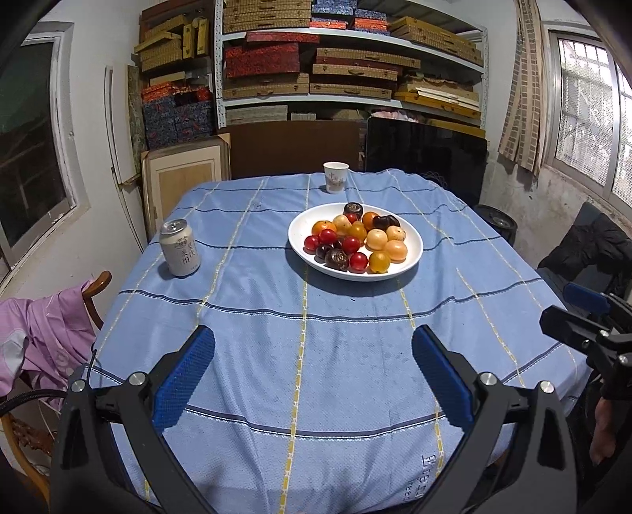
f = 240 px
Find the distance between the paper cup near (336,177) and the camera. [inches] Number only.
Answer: 26.2
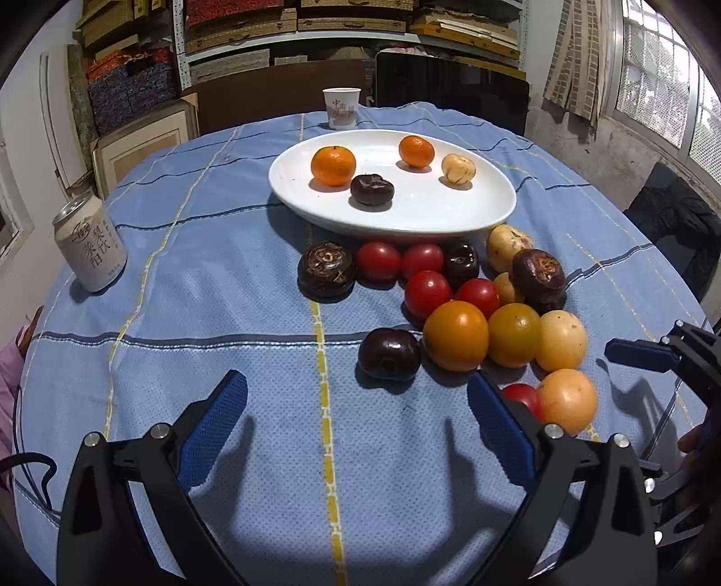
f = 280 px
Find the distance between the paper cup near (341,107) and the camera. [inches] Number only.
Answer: 17.0
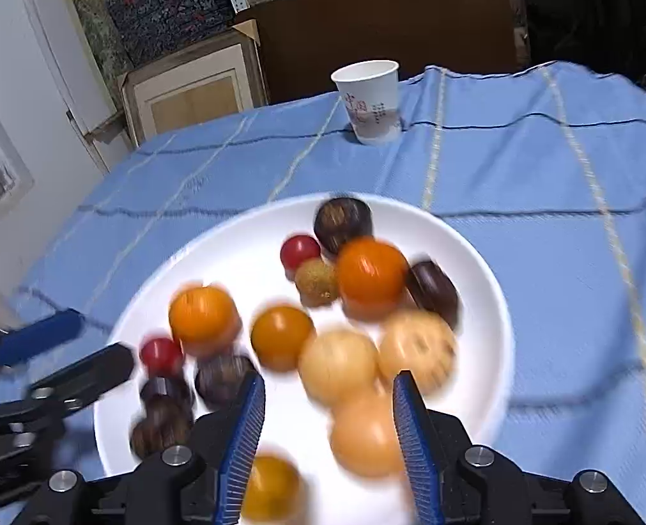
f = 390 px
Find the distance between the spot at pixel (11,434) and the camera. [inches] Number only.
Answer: 3.7
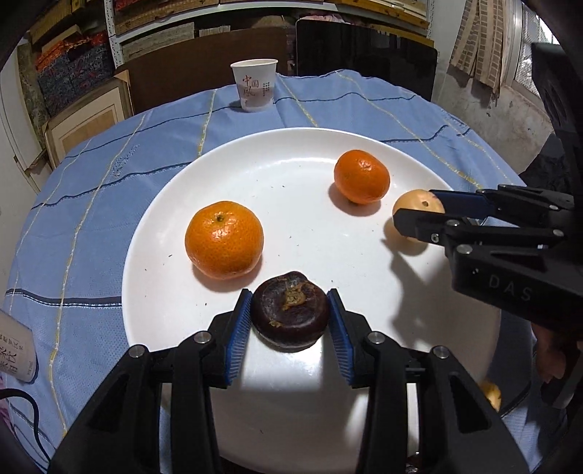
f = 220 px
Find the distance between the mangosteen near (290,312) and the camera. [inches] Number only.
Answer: 4.1
